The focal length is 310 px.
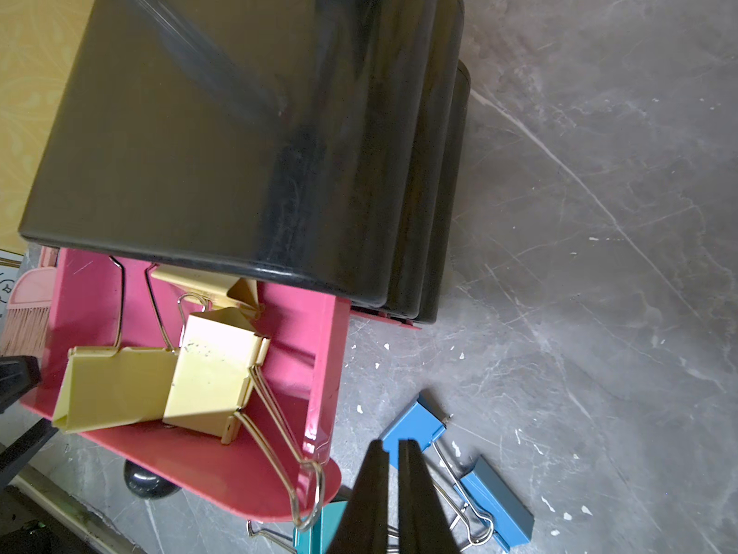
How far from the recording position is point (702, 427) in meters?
0.189

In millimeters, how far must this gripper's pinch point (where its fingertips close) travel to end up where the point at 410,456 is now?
13

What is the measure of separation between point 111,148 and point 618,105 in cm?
34.1

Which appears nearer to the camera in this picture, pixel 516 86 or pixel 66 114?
pixel 66 114

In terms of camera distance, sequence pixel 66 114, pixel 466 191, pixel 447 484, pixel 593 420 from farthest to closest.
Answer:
1. pixel 466 191
2. pixel 447 484
3. pixel 593 420
4. pixel 66 114

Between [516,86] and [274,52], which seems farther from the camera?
[516,86]

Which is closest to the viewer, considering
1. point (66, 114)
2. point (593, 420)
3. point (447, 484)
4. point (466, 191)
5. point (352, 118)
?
point (352, 118)

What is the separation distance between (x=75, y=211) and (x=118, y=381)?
72 mm

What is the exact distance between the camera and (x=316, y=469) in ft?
0.376

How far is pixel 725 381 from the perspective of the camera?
0.619 feet

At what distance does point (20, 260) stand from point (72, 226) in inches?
22.76

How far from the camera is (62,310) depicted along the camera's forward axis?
17.9 cm

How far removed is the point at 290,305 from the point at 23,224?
12.9 cm

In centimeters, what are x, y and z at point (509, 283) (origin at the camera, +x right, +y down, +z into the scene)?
(11.6, 0.5, 24.7)

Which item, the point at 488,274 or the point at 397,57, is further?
the point at 488,274

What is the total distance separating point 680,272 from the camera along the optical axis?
20.8 cm

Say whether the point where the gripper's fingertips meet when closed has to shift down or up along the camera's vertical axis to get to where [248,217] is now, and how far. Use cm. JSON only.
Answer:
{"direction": "up", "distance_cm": 7.0}

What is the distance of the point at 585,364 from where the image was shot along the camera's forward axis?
0.219 m

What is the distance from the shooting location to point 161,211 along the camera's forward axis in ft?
0.410

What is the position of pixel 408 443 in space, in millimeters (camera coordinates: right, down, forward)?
(12, 45, 90)

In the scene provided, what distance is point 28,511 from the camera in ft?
1.220

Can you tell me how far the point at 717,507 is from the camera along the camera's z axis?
18.0 cm

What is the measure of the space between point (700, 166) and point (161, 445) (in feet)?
1.217

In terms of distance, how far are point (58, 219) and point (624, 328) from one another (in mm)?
335

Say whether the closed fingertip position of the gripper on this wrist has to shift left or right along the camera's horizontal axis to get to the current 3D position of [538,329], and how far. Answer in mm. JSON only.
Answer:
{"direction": "right", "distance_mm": 125}

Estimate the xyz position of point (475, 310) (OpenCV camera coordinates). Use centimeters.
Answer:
(8.9, 2.6, 25.3)

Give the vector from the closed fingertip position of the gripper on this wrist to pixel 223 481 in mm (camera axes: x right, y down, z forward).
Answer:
(-61, 21, 26)
